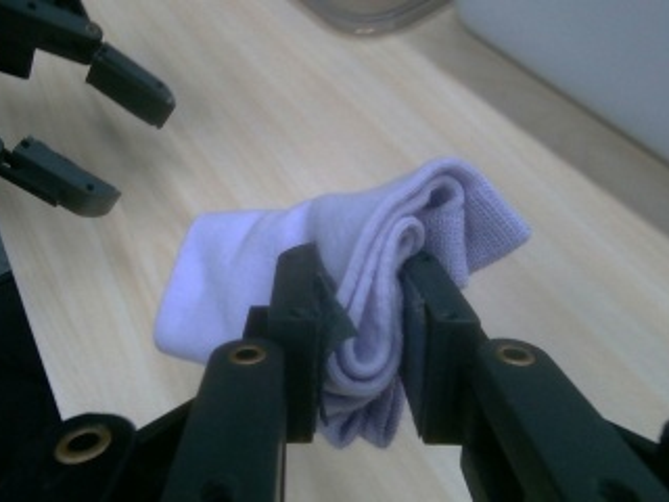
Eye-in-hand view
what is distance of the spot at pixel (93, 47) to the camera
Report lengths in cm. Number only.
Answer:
19.5
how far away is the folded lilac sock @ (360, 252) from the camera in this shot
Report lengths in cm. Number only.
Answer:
8.7
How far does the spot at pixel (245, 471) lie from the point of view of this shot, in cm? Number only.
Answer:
4.7
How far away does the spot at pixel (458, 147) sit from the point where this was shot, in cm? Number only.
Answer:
22.3
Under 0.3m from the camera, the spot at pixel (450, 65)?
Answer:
yes
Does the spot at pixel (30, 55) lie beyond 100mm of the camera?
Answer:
yes
